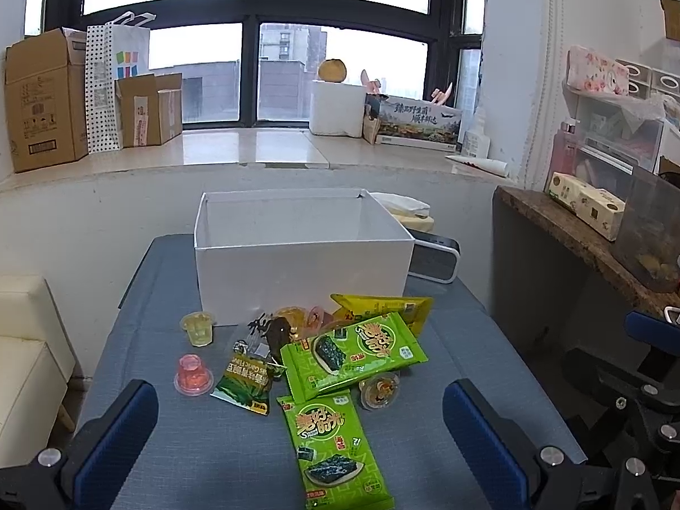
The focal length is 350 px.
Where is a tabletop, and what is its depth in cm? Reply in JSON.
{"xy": [208, 500], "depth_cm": 25.9}
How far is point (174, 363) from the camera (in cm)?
39.8
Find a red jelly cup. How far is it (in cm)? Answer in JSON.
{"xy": [192, 375], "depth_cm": 36.3}
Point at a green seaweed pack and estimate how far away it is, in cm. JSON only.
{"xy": [338, 455], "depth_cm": 29.5}
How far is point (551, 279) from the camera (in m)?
1.035
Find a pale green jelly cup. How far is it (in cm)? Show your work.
Location: (198, 329)
Endpoints: (193, 312), (205, 346)
Apparent size = sqrt((205 - 193)^2 + (346 - 312)^2) = 36 px
Physical size: about 4.6 cm
Distance from the camera = focal length * physical size / apparent size = 350 * 4.6 / 36 = 44.7 cm
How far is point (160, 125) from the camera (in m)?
0.859
